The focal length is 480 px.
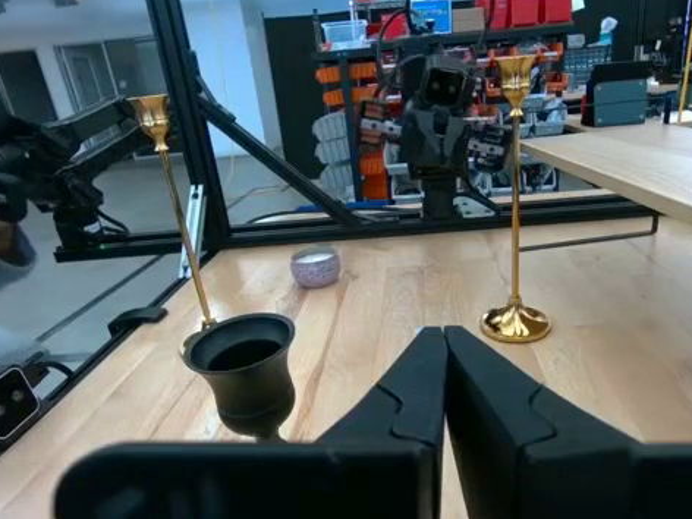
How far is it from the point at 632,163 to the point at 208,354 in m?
0.394

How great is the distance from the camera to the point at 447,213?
0.734 meters

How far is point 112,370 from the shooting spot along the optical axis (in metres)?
0.478

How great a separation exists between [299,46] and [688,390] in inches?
149.15

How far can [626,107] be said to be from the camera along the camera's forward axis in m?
1.953

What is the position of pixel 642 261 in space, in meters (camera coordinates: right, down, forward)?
(0.358, 0.003, 0.535)

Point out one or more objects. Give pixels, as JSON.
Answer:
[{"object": "black holder", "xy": [241, 362]}]

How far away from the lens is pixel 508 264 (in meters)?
0.586

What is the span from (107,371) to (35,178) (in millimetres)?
415

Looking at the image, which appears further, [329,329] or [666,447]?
[329,329]

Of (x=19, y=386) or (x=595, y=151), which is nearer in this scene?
(x=19, y=386)

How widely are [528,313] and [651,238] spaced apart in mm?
294

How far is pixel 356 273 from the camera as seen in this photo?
628 millimetres

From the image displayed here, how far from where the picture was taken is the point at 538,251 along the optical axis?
0.614 meters

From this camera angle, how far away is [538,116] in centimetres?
208.5

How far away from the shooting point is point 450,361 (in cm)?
8.6

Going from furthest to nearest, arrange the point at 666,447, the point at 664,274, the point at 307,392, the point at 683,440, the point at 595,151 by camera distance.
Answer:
the point at 664,274 > the point at 595,151 > the point at 307,392 > the point at 683,440 > the point at 666,447

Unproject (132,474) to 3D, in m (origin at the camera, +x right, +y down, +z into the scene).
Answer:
(-0.016, 0.016, 0.037)
